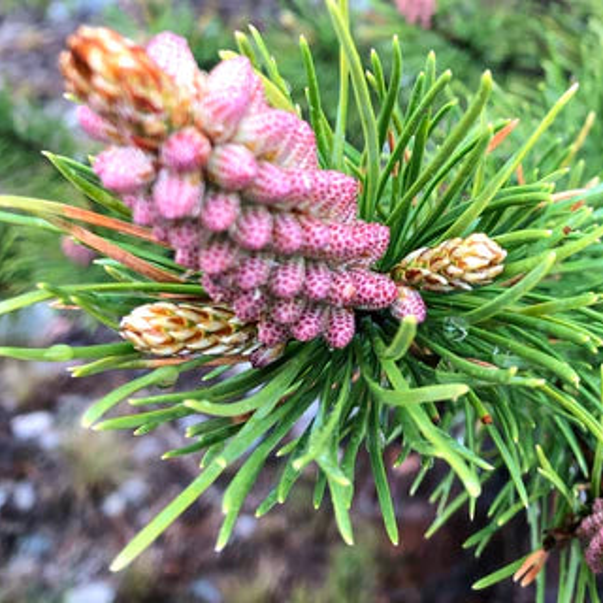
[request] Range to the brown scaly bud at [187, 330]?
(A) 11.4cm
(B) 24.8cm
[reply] A
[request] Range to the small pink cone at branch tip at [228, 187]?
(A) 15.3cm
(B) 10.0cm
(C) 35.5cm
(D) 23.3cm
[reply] B
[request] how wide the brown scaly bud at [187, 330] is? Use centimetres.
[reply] 0.6cm
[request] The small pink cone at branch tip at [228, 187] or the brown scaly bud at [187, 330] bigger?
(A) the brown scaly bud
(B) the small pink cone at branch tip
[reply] B
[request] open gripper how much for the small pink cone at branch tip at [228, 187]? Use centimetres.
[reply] 1.8cm
